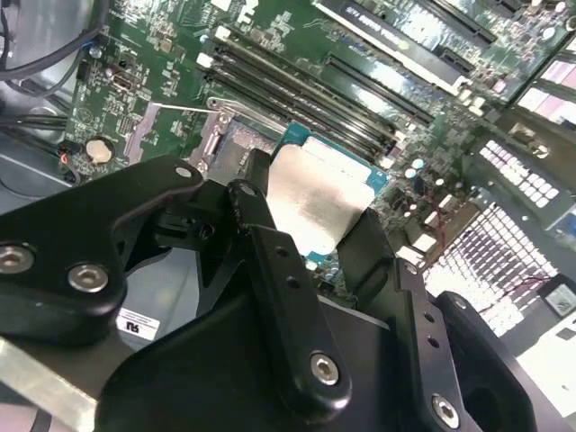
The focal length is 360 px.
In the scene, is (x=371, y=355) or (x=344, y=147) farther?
(x=344, y=147)

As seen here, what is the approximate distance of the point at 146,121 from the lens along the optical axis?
0.221m

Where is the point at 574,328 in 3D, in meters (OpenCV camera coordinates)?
(0.136, 0.054, 0.166)

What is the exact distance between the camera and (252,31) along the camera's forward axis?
241mm

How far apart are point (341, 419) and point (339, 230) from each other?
0.305 ft

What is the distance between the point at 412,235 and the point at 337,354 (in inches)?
9.97

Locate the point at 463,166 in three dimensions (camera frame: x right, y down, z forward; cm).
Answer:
(14.3, -3.8, 28.6)

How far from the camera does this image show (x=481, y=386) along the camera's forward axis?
0.093m

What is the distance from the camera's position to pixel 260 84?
257mm

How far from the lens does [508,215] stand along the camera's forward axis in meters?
0.241

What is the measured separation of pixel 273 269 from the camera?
0.078 meters

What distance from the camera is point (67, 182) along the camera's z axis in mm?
299

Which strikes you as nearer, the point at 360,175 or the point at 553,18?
the point at 360,175

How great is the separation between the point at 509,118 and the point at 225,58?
0.668ft

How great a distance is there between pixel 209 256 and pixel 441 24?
0.226 m

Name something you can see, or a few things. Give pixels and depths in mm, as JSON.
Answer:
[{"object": "cpu", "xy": [310, 202], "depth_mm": 143}]

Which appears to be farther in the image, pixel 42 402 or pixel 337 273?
pixel 337 273

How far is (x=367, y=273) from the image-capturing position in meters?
0.130
